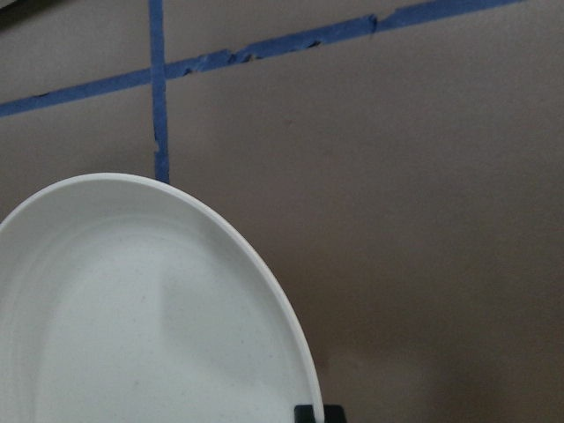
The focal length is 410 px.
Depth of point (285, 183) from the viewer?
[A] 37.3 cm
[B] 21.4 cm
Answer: [B]
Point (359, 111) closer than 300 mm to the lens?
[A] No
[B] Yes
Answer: [B]
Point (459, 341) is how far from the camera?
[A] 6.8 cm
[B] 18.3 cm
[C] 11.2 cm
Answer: [B]
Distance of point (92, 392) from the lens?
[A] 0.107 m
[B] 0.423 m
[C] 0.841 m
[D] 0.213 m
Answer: [D]
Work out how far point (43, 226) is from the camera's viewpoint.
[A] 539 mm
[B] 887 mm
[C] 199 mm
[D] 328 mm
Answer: [C]
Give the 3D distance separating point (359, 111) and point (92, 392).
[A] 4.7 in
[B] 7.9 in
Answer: [B]
